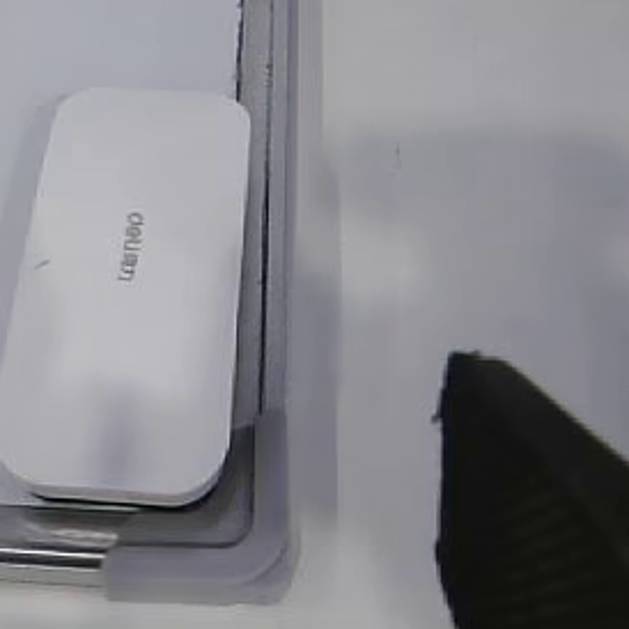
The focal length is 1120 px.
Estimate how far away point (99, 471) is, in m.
0.29
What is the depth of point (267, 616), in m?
0.30
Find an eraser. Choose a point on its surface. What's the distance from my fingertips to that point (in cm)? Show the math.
Where the fingertips would meet: at (176, 428), depth ≈ 12.1 cm
Eraser: at (129, 290), depth ≈ 31.0 cm
Ahead = object depth − fingertip depth = 31.0 − 12.1 = 18.9 cm
Right of the fingertips ≈ -1.5 cm
Down from the fingertips ≈ 0.2 cm
Distance = √(ahead² + right² + down²) = √(18.9² + (-1.5)² + 0.2²) = 19.0 cm
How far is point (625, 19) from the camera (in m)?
0.42
